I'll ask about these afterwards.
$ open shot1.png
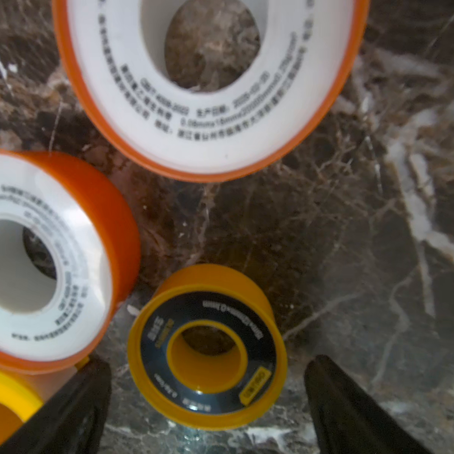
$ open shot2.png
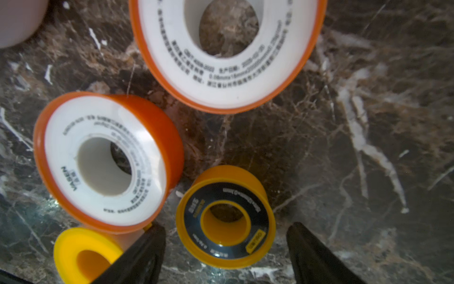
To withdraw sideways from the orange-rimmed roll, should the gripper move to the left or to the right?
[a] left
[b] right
[b]
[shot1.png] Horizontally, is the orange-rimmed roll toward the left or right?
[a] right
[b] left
[b]
